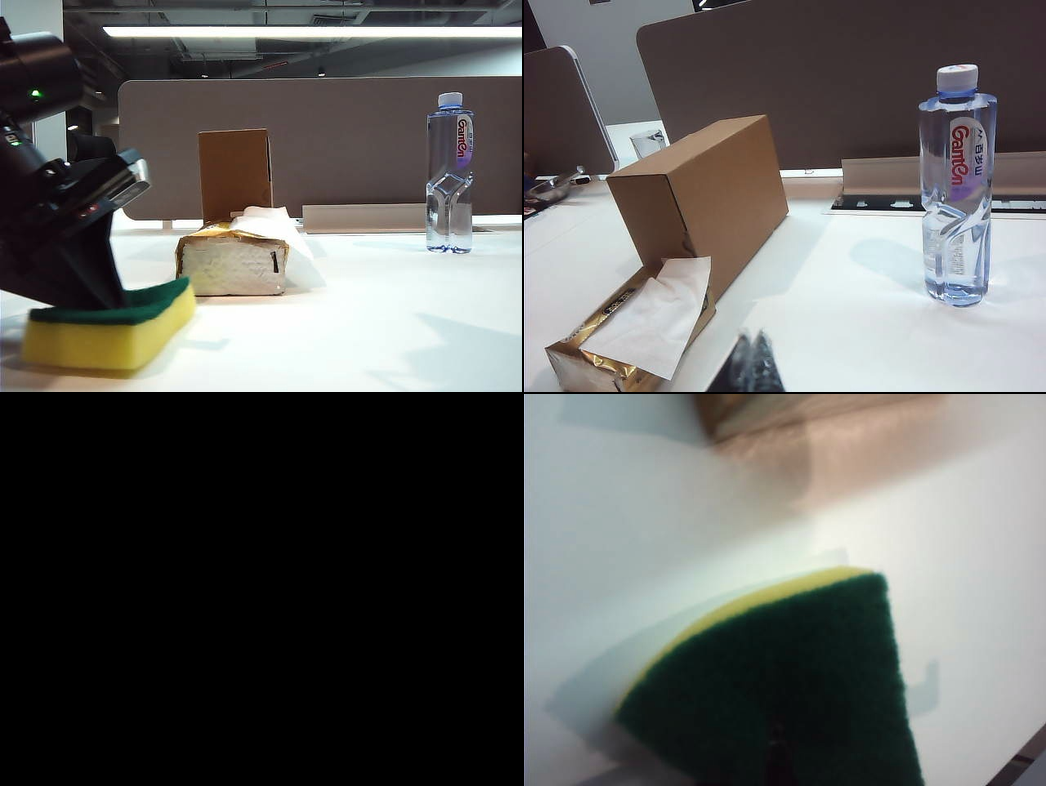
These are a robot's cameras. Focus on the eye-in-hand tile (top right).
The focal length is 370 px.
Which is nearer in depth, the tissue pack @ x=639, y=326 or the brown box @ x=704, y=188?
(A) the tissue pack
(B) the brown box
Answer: A
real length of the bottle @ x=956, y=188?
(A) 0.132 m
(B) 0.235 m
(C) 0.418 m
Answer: B
